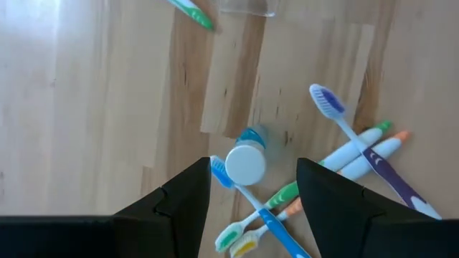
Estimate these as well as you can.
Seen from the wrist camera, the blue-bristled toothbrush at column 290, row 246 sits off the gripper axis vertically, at 13cm down.
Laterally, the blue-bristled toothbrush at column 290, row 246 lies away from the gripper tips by 5cm to the right.
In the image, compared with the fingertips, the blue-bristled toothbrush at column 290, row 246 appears lower.
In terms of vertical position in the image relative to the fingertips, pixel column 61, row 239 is further down.
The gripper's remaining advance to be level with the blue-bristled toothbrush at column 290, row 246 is 8cm.
